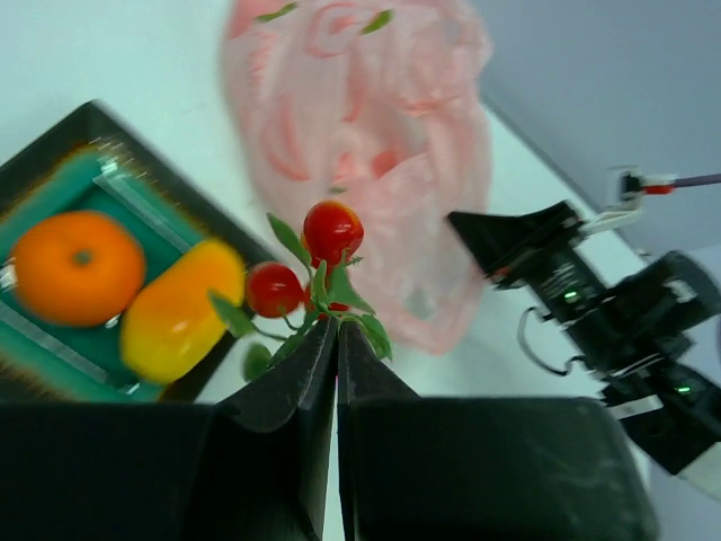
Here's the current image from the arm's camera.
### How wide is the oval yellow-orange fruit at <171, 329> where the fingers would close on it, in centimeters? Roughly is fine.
6 centimeters

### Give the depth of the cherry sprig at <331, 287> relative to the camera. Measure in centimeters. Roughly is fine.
17 centimeters

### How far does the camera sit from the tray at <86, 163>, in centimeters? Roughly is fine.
34 centimeters

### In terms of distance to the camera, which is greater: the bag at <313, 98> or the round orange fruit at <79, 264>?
the bag

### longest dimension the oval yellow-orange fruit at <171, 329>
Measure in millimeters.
115 millimeters

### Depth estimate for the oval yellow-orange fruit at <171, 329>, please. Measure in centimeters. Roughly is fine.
30 centimeters

